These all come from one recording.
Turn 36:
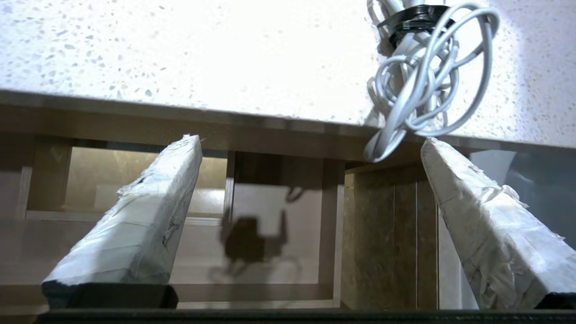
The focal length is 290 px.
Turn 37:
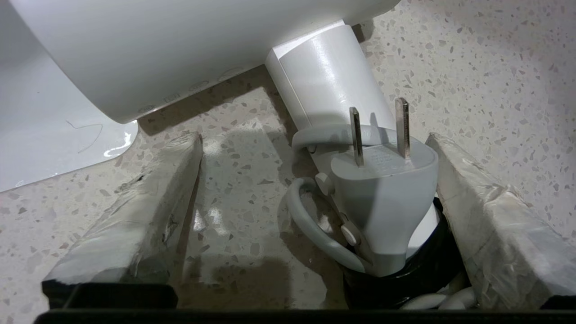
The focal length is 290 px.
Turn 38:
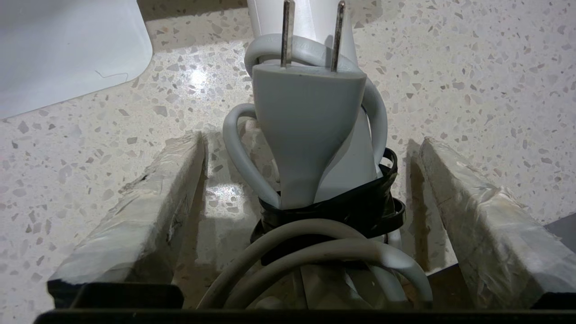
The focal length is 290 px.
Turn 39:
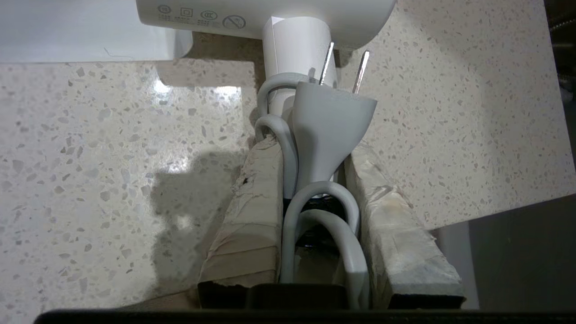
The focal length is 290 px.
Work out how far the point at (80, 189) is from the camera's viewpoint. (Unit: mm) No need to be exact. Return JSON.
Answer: {"estimate_mm": 151}
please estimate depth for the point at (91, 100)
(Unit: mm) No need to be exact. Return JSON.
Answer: {"estimate_mm": 157}
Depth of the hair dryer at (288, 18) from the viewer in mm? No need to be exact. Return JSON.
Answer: {"estimate_mm": 151}
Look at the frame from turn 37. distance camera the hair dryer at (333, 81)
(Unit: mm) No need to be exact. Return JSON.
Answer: {"estimate_mm": 108}
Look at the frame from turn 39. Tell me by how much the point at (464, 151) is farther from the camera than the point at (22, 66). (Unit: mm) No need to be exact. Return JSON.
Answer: {"estimate_mm": 90}
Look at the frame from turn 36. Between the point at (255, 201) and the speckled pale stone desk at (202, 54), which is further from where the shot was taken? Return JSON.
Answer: {"estimate": "point at (255, 201)"}
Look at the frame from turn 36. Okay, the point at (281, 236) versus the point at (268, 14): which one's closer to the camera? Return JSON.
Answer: {"estimate": "point at (268, 14)"}
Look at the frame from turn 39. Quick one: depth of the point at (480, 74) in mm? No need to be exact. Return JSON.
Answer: {"estimate_mm": 255}
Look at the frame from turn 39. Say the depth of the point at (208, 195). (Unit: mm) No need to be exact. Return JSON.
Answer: {"estimate_mm": 172}
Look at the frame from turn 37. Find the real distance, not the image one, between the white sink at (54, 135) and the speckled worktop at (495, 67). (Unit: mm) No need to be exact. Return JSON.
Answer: {"estimate_mm": 238}
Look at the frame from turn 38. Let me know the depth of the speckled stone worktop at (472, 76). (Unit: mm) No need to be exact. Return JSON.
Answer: {"estimate_mm": 151}
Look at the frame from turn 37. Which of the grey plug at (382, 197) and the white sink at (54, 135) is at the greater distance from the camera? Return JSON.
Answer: {"estimate": "white sink"}
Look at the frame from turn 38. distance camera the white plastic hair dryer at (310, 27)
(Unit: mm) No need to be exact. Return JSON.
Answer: {"estimate_mm": 96}
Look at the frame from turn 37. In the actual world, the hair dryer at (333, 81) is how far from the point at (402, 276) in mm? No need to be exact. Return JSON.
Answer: {"estimate_mm": 73}
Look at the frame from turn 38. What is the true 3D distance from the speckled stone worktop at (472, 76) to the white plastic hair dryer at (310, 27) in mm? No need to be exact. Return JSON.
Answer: {"estimate_mm": 104}
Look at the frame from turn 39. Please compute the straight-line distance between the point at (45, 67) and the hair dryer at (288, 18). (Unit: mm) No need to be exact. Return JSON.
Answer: {"estimate_mm": 132}
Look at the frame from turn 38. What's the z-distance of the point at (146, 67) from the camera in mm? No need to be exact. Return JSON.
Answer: {"estimate_mm": 130}
